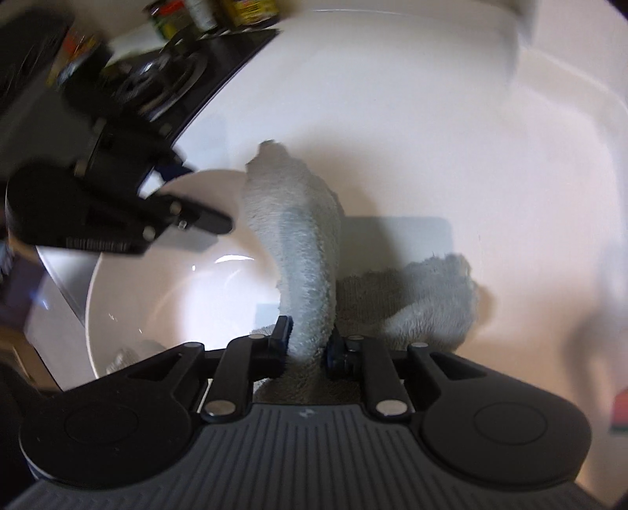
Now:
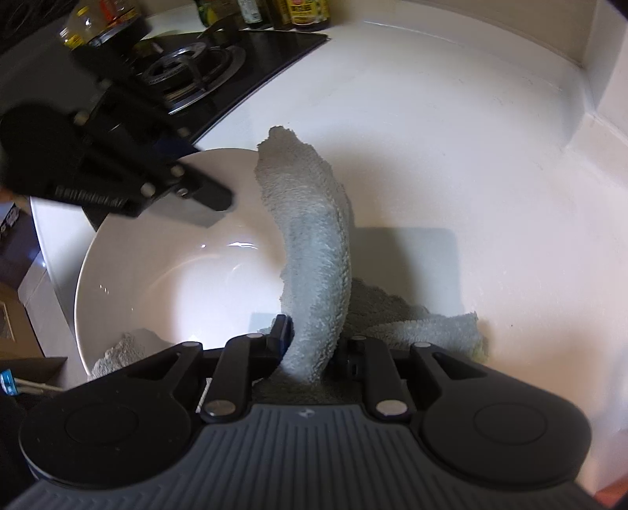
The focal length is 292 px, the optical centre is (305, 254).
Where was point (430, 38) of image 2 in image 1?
[374, 15]
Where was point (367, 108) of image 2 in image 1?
[322, 85]
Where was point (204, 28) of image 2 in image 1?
[164, 43]
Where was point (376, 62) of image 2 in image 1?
[326, 45]
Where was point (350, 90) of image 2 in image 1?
[305, 73]
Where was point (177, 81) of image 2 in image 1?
[148, 93]
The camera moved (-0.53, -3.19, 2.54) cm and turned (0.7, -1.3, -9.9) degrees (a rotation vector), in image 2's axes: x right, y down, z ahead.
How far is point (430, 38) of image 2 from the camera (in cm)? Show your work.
Same point in image 1: (374, 15)
Lens distortion: too large to triangulate
Depth ~ 32.2 cm
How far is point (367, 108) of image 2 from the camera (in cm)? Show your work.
Same point in image 1: (322, 85)
Lens distortion: too large to triangulate
Depth ~ 26.8 cm
